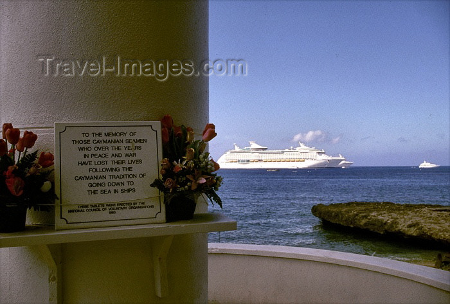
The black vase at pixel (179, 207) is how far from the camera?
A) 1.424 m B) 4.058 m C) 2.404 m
C
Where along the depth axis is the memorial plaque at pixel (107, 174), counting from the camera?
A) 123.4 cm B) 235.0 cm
B
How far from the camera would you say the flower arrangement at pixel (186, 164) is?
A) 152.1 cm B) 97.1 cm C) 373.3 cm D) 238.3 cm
D
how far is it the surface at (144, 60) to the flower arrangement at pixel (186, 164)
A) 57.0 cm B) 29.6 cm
A
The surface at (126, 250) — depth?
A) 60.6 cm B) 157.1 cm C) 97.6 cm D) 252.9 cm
D
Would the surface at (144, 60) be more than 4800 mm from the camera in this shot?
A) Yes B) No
B
